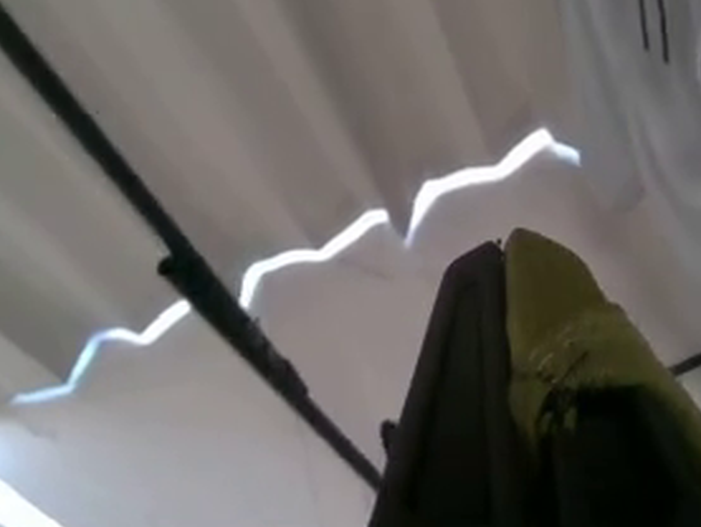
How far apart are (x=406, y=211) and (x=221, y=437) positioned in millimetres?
582

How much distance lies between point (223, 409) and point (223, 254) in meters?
0.318

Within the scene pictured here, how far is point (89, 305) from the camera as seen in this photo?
1.750 metres

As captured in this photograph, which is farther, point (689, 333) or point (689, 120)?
point (689, 333)

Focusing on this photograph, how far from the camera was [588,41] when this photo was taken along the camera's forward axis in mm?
884

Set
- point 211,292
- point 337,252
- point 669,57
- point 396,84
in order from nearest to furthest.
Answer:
point 669,57
point 211,292
point 396,84
point 337,252

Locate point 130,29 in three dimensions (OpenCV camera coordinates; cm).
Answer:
(-33.9, -36.5, 134.3)

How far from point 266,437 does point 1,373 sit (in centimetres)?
62.4

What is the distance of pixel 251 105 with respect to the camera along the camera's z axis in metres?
1.494

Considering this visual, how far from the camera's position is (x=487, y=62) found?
1.552m

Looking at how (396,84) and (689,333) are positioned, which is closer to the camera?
(689,333)

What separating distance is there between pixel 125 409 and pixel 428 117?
850 mm

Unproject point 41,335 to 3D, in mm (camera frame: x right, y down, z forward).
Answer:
(-630, 151, 1767)

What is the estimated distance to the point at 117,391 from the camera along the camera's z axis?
5.781 ft

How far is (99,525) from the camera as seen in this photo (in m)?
1.581

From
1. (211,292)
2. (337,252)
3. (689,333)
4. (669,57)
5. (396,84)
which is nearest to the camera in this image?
(669,57)

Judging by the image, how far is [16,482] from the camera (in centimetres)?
171.4

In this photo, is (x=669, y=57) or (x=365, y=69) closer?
(x=669, y=57)

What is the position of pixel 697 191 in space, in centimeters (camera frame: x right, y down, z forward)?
(33.2, -6.9, 76.0)

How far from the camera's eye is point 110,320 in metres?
1.790

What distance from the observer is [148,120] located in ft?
4.840

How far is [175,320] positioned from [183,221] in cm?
27.1

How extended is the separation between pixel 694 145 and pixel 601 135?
30.5cm
